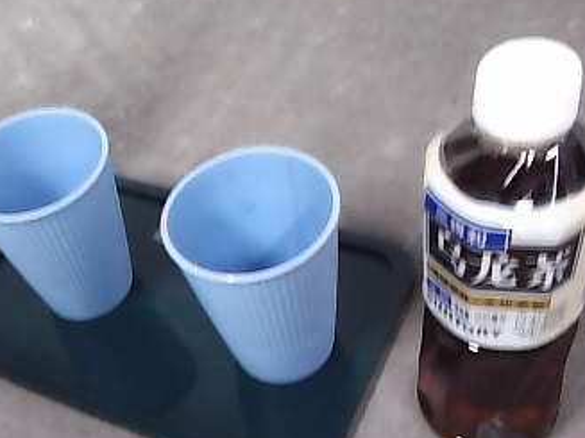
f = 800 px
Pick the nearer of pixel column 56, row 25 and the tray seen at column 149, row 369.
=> The tray seen at column 149, row 369.
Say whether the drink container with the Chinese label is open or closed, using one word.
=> Closed
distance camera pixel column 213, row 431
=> About 40.8 centimetres.
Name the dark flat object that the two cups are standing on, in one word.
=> Tray
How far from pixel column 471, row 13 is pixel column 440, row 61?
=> About 5.7 centimetres.
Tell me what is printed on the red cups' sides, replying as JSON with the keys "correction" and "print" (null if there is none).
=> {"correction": "The cups are light blue, not red.", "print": null}
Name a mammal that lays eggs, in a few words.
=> The platypus
